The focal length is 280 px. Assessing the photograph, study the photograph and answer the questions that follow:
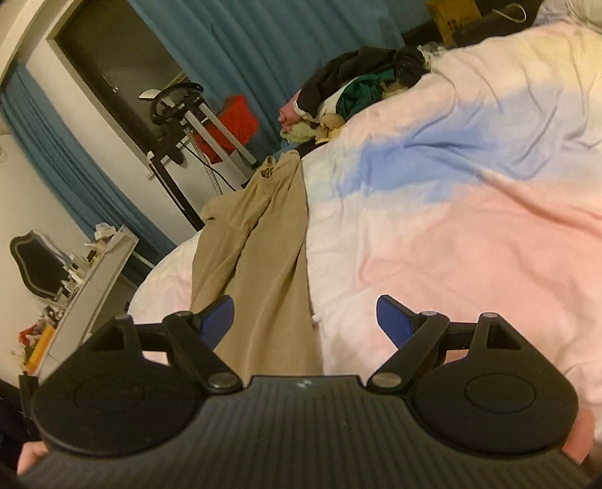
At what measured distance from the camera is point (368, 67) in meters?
0.993

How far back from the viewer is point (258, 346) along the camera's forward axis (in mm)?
271

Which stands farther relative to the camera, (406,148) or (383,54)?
(383,54)

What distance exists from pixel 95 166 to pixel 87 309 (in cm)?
99.5

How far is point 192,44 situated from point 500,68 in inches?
56.61

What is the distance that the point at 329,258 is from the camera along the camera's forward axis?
0.335m

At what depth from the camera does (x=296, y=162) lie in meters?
0.537

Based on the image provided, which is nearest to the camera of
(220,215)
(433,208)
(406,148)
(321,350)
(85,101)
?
(321,350)

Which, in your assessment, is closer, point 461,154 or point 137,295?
point 461,154

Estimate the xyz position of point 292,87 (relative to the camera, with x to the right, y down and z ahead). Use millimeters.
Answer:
(-73, -800, 1377)

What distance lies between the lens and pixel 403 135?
16.97 inches

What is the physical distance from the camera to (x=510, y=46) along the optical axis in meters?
0.358

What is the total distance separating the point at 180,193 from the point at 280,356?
3.478 ft

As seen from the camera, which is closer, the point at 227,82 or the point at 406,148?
the point at 406,148

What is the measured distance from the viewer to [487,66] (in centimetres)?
37.2

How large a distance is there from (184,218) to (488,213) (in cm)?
190.1

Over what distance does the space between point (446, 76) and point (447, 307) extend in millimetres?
490

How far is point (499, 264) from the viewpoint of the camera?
0.191 metres

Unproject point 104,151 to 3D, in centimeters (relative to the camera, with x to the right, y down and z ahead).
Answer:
(-137.0, -56.7, 147.9)

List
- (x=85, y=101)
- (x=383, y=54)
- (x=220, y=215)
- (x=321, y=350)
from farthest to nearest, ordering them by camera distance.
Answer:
(x=85, y=101) → (x=383, y=54) → (x=220, y=215) → (x=321, y=350)

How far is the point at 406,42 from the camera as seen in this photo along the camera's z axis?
1.202 meters

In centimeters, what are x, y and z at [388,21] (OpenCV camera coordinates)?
(43.8, -113.0, 111.6)

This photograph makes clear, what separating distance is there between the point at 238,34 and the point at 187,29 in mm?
293
